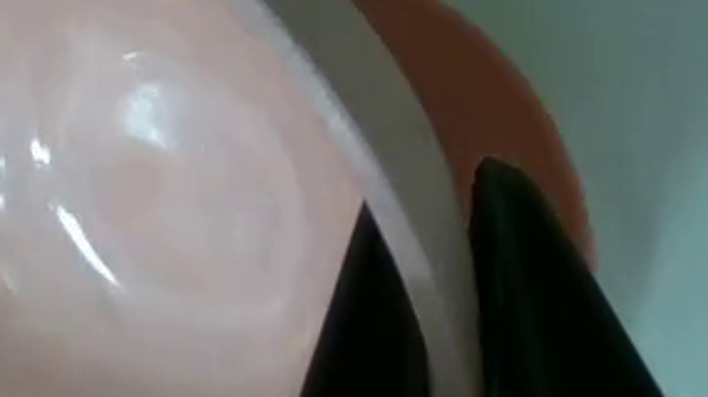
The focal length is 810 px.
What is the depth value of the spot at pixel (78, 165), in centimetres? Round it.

16 centimetres.

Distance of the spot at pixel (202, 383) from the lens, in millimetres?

163 millimetres.

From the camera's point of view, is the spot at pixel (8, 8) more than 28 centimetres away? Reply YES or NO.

NO.

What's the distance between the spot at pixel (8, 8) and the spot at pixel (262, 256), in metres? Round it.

0.06 metres.

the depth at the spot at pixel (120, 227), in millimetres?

160 millimetres.

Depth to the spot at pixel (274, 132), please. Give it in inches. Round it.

6 inches.

